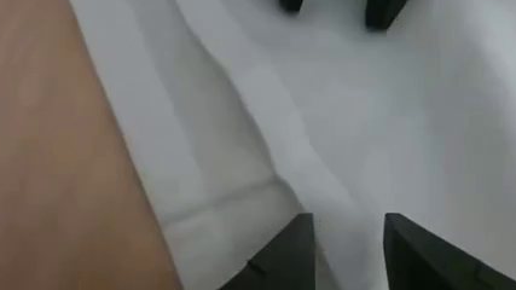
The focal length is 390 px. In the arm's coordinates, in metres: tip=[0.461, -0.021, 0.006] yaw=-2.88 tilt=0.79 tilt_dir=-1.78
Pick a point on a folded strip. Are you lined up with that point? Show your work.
Folded strip: pixel (284, 172)
Spot straight below the gripper: (331, 232)
Error right in the picture ≈ -0.015 m
Error up in the picture ≈ 0.017 m
Picture right, in the arm's axes = (cos(yaw), sin(yaw)) = (cos(-2.88), sin(-2.88)) = (-0.966, -0.259)
Picture up, in the arm's axes = (-sin(yaw), cos(yaw)) = (0.259, -0.966)
Move = error right × picture right + error up × picture up = -0.015 × (-0.966, -0.259) + 0.017 × (0.259, -0.966) = (0.019, -0.013) m
Target = tip + move = (0.461, -0.021) + (0.019, -0.013) = (0.480, -0.034) m
Length of the move = √(0.019² + (-0.013)²) = 0.023 m
Lined up (within 0.02 m)? 0.023 ≥ 0.02, so no
